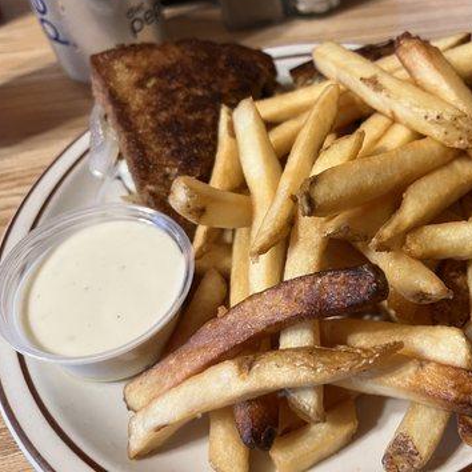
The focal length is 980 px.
From end to end, how long is the ranch dressing in centimeters?
I'd say 6.2 centimetres.
Of the ranch dressing and the grilled sandwich near x=174, y=106, which has the smaller depth?
The ranch dressing, I think.
